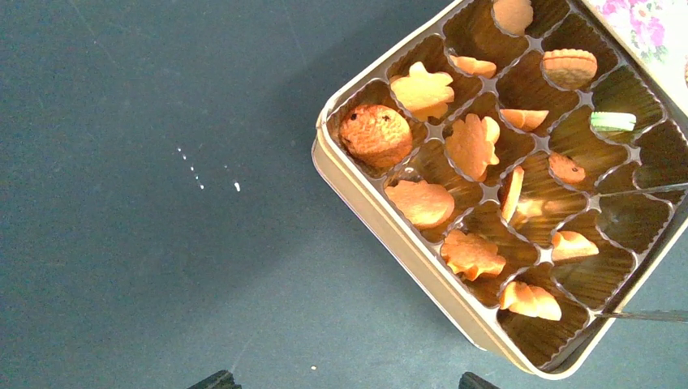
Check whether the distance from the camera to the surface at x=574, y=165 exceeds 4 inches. Yep.
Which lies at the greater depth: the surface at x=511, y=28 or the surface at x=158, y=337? The surface at x=511, y=28.
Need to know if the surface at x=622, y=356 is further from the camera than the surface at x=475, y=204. Yep.
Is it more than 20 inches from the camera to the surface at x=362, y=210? Nope.
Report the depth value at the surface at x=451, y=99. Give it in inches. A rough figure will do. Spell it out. Eight inches.
